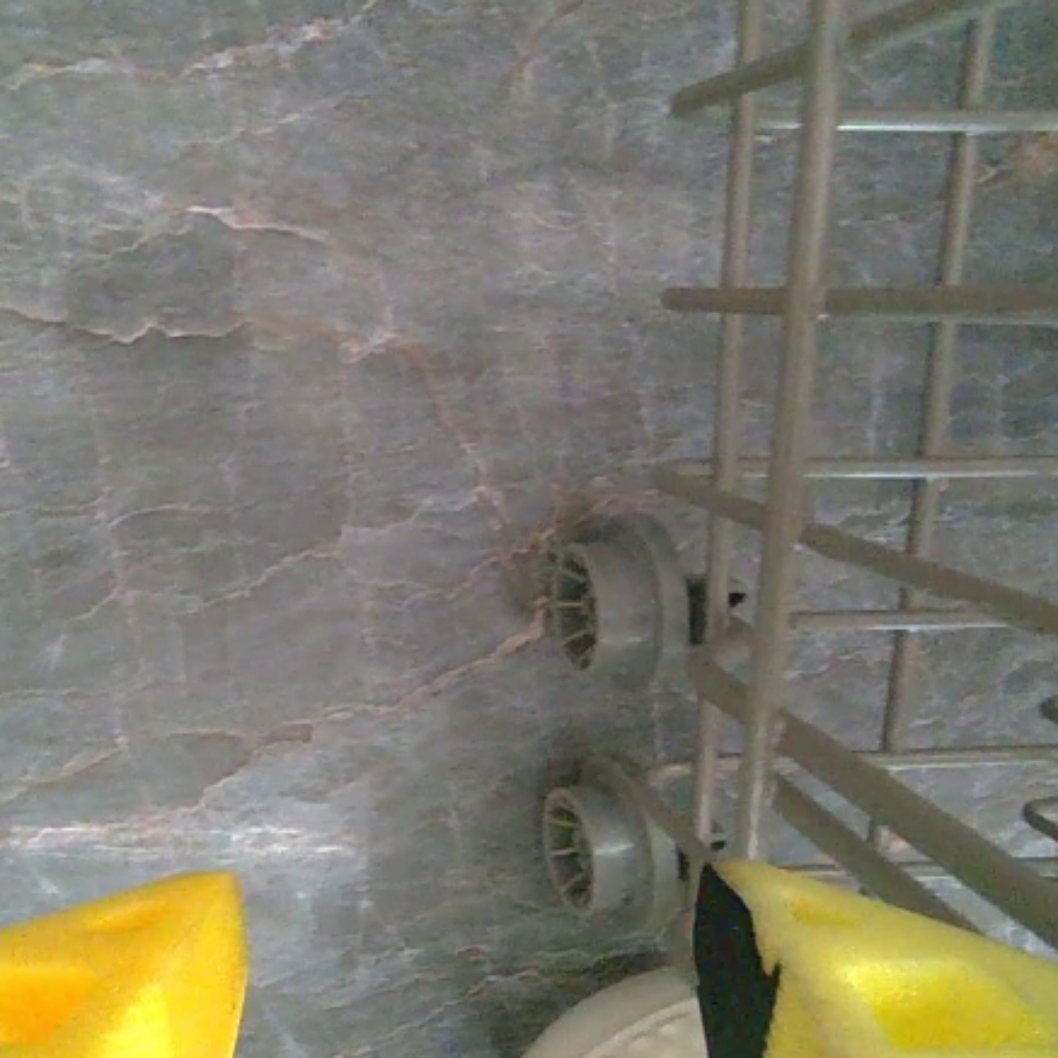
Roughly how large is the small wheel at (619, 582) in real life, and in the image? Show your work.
Actual span: about 3.2 cm
Edge pixels: (619, 519), (619, 679)
Span in pixels = 679 - 519 = 160 px
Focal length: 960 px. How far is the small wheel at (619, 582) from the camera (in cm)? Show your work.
Depth = focal length * actual span / span in pixels = 960 * 3.2 / 160 = 19.2 cm
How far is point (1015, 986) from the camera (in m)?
0.066
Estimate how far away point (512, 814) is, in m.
0.214
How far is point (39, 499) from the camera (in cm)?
17.0
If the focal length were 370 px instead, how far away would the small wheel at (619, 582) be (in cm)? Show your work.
Depth = focal length * actual span / span in pixels = 370 * 3.2 / 160 = 7.4 cm
